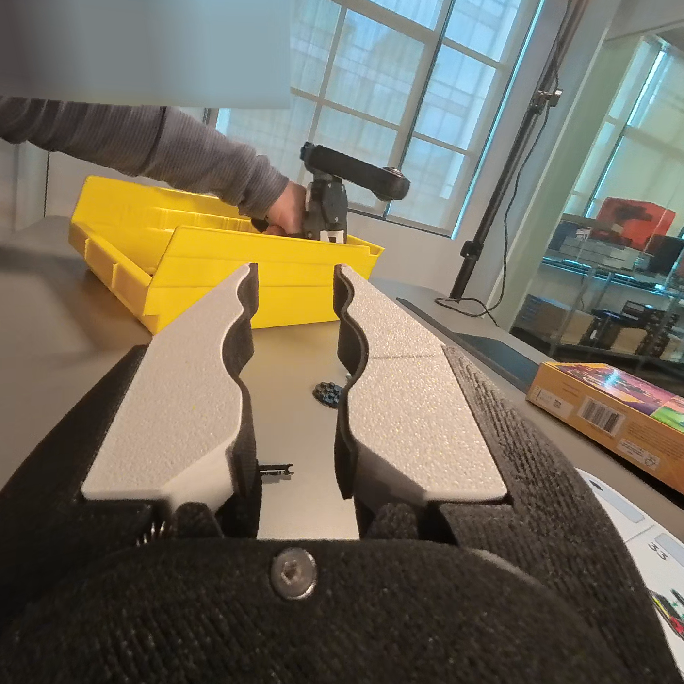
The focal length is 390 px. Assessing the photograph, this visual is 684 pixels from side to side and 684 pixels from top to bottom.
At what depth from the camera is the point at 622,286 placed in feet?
13.606

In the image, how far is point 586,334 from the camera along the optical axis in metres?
3.724

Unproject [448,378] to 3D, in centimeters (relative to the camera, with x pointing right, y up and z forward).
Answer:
(2.3, -0.7, 9.0)

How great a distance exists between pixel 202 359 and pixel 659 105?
525.2 centimetres

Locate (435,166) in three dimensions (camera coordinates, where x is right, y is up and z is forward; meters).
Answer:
(0.773, 1.492, 3.248)

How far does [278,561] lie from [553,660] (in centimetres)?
3.2

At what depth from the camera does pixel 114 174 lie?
2.251 meters

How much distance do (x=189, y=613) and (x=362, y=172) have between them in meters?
0.419

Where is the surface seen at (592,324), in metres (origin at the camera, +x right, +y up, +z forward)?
(2.164, 0.187, 3.708)

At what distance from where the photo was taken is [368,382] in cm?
8.7

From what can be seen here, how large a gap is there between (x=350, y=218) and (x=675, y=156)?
11.547 ft

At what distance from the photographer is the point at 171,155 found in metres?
0.364

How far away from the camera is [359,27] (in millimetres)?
2560

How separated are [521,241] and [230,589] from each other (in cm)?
377.8

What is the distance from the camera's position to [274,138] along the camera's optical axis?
2.662 meters

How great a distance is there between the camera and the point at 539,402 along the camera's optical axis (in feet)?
1.432

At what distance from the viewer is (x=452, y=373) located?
0.091 m

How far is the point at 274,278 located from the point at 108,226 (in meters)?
0.206
